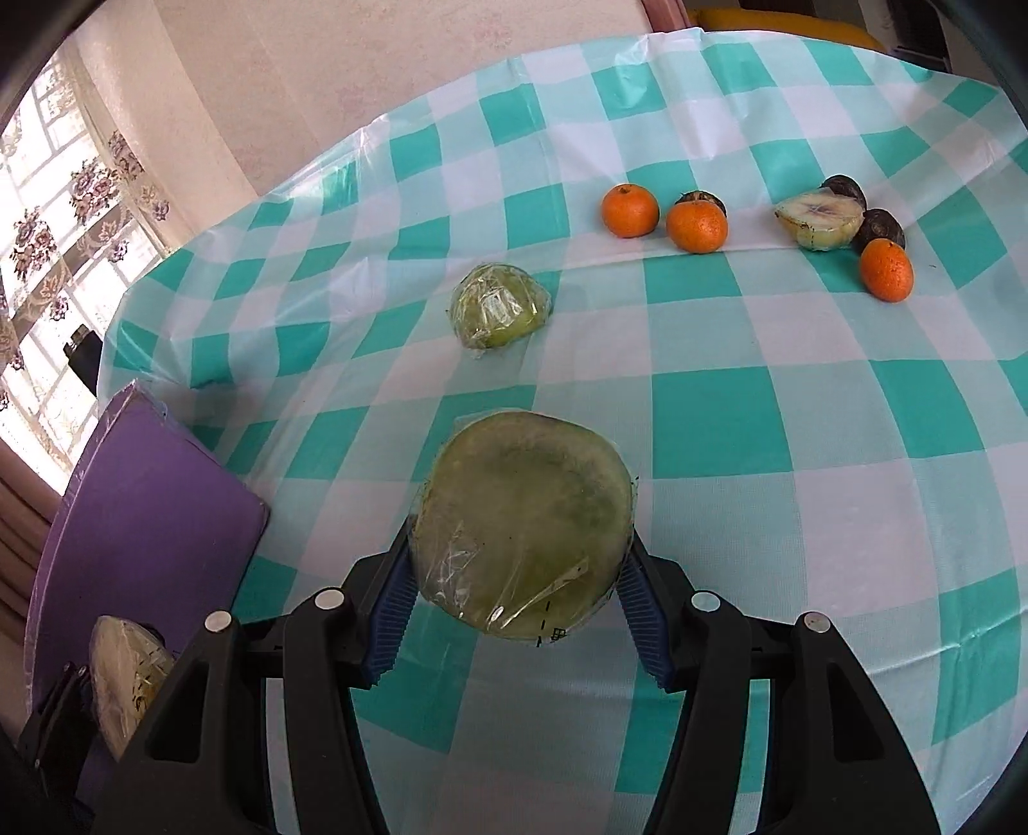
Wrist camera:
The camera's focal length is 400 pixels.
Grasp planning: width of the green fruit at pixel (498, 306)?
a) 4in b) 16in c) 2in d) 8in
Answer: c
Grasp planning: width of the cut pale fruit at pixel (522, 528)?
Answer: 2in
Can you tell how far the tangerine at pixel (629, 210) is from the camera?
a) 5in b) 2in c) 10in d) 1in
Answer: c
